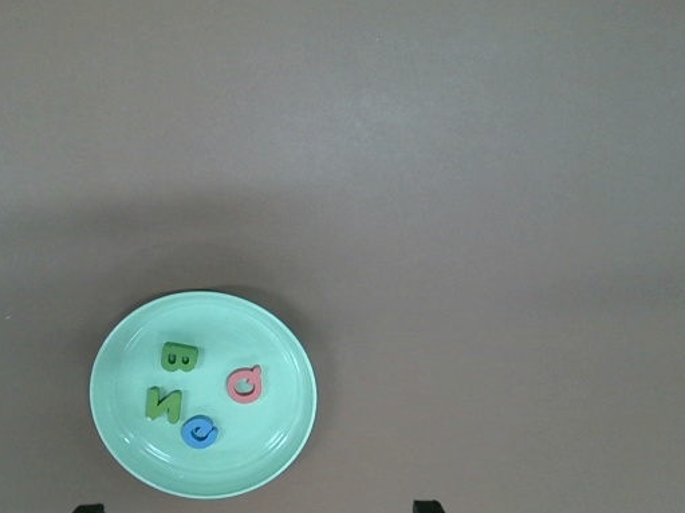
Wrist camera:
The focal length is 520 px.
Quick one: depth of the green letter at (158, 406)? Answer in cm. Number only.

47.1

Is the green plate more than 9 cm wide, edge to edge?

Yes

Work out how far the green plate is from the camera's viewpoint. Answer in cm. Number only.

49.1

How distant is the green letter at (158, 406) from the green plate at (229, 444)? Answer in cm. Number only.

7.6

